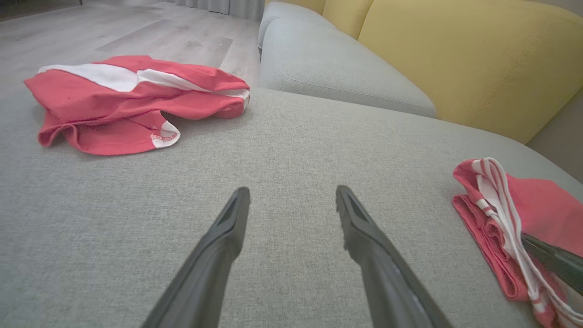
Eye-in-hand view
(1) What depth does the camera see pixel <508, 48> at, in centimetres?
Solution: 57.0 cm.
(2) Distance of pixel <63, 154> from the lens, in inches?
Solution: 7.7 in.
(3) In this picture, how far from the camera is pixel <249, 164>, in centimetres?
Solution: 22.9 cm.
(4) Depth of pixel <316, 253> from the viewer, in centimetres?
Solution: 17.6 cm.
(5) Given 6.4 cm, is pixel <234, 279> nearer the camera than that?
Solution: No.
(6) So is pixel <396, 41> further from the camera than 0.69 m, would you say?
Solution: Yes.
